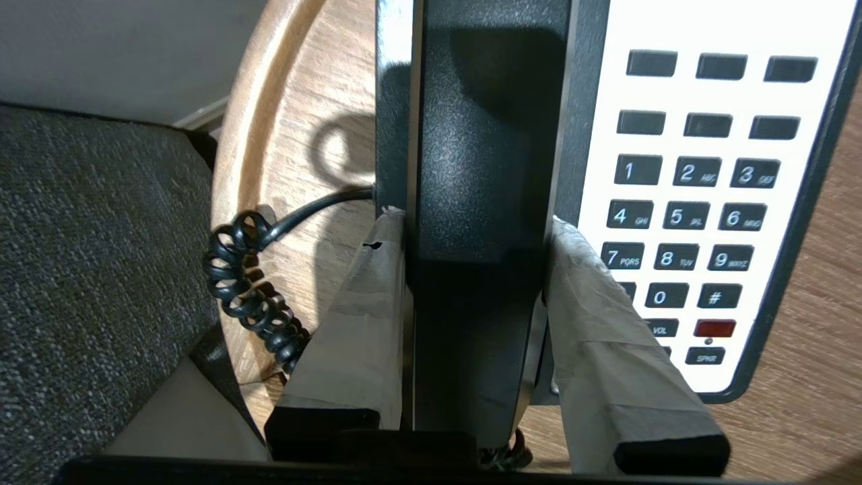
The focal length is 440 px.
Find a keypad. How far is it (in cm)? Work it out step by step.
Location: (630, 214)
Edge pixels: (608, 213), (651, 215)
Span in the image = √((651 - 608)² + (215 - 213)²) = 43 px
Physical span ≈ 1.5 cm
Depth = focal length × physical span / span in the image = 440 × 1.5 / 43 = 15.3 cm
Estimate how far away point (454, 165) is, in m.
0.088
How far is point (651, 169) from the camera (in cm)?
14.8
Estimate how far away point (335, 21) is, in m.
0.170
